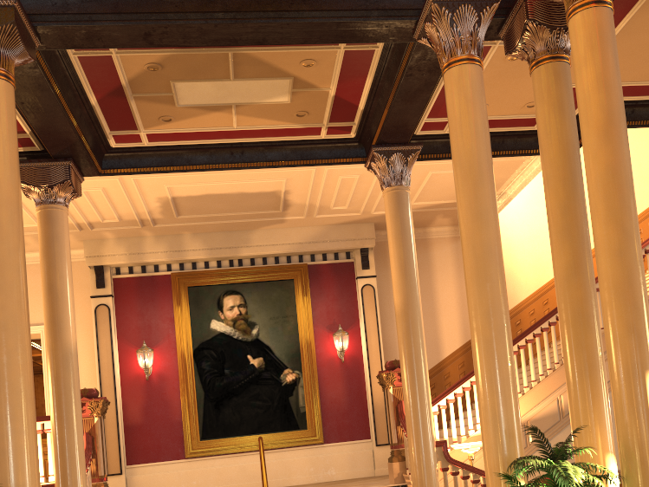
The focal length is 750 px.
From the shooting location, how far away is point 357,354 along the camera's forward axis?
1430cm

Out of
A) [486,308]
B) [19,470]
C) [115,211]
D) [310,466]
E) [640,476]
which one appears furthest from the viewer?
[310,466]

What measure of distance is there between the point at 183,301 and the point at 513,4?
884cm

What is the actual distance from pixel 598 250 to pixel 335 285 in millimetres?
9025

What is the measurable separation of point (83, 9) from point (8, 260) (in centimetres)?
226

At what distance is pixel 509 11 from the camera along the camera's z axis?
727cm

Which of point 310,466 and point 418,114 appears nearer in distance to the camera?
point 418,114

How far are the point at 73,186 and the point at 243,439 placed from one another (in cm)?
604

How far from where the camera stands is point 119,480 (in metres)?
13.2

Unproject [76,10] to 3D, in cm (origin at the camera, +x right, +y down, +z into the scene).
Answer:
(-208, -188, 697)

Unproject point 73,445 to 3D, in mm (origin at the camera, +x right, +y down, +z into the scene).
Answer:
(-2920, 2359, 8769)

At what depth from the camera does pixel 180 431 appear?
13618 millimetres

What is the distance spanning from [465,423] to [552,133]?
24.9ft

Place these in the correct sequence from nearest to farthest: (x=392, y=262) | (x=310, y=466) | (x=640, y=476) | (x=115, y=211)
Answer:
(x=640, y=476) → (x=392, y=262) → (x=115, y=211) → (x=310, y=466)

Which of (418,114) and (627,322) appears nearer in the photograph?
(627,322)

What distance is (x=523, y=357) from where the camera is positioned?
10904 millimetres

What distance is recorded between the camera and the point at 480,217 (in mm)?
6561

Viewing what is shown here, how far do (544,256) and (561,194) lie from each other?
9084mm

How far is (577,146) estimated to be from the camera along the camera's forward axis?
686cm

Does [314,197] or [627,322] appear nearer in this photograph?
[627,322]

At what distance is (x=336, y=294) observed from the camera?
14.6 metres

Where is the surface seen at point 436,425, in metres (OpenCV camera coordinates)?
(1.64, 2.58, 10.52)

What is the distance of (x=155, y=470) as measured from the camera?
527 inches
